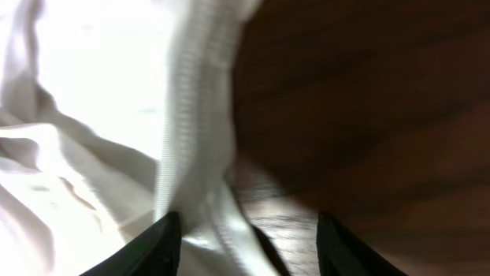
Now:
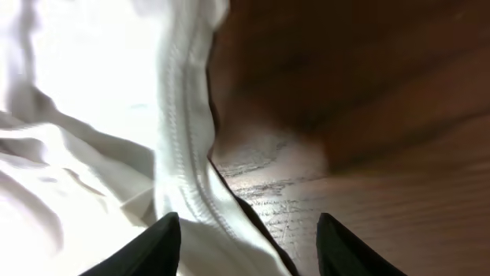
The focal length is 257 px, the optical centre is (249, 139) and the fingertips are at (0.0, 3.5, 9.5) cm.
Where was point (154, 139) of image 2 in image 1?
[159, 151]
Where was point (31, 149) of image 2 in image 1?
[26, 152]
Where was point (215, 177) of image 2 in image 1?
[230, 200]
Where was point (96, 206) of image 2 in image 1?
[91, 223]
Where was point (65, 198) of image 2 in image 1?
[57, 211]
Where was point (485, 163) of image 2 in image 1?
out of view
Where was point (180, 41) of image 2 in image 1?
[197, 34]
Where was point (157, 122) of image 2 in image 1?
[163, 131]
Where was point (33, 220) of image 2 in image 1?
[20, 232]
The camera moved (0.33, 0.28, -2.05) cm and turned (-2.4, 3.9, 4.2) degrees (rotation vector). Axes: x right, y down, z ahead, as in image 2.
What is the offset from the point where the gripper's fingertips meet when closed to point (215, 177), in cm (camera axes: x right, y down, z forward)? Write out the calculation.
Same point in image 1: (230, 200)
Lens distortion: small
Corrected for the turn = (230, 200) rotated by (2.4, -3.9, -4.2) degrees = (217, 191)
Disparity in y = 191 - 177 = 14 px
Pixels from centre = 191 - 139 = 52 px
Depth = (focal length * move down - pixels from centre * move ahead) / disparity = (257 * 0.28 - 52 * (-2.05)) / 14 = (71.96 - (-106.6)) / 14 = 178.56 / 14 = 12.8 cm
Right of the camera = (x - centre x) * depth / focal length = (215 - 249) * 12.8 / 257 = -1.7 cm
Down from the camera = (y - centre y) * depth / focal length = (177 - 139) * 12.8 / 257 = 1.9 cm
Offset = (right, down, depth) - fingertips = (-1.7, 1.9, 12.8) - (0.0, 3.5, 9.5) = (-1.7, -1.6, 3.3) cm
Between the fingers? no
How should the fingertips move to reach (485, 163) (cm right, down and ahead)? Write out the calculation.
Same point in image 1: out of view, so can't triangulate
Depth: about 10.2 cm
Right of the camera = (x - centre x) * depth / focal length = (485 - 249) * 10.2 / 257 = 9.4 cm
Down from the camera = (y - centre y) * depth / focal length = (163 - 139) * 10.2 / 257 = 1.0 cm
Offset = (right, down, depth) - fingertips = (9.4, 1.0, 10.2) - (0.0, 3.5, 9.5) = (9.4, -2.5, 0.7) cm
Between the fingers? no
